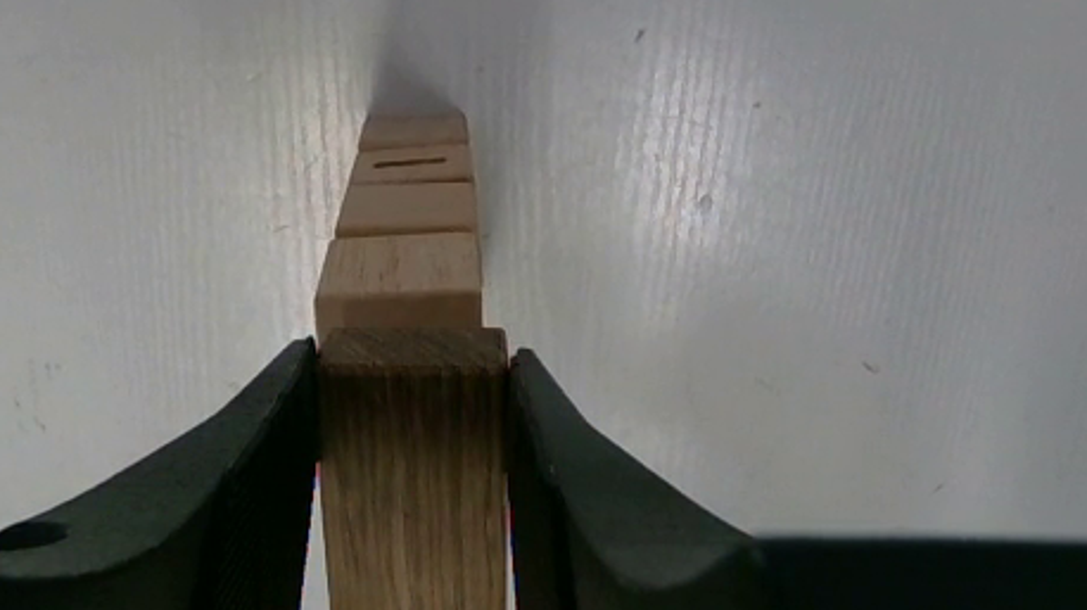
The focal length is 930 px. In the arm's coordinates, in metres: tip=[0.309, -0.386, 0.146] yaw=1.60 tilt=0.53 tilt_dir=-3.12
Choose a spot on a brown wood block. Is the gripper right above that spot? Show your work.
Brown wood block: pixel (388, 131)
Where the gripper would land: (412, 360)
Offset right in the image ≈ -0.012 m
Offset up in the image ≈ 0.009 m
Image right, in the arm's axes = (cos(yaw), sin(yaw)) = (cos(1.60), sin(1.60)) = (-0.029, 1.000)
Image up, in the arm's axes = (-sin(yaw), cos(yaw)) = (-1.000, -0.029)
Move = offset right * image right + offset up * image up = -0.012 * (-0.029, 1.000) + 0.009 * (-1.000, -0.029) = (-0.009, -0.012) m
Target = tip + move = (0.309, -0.386) + (-0.009, -0.012) = (0.300, -0.398) m
Length of the move = sqrt((-0.009)^2 + (-0.012)^2) = 0.015 m
Lined up (within 0.02 m)? 0.015 < 0.02, so yes
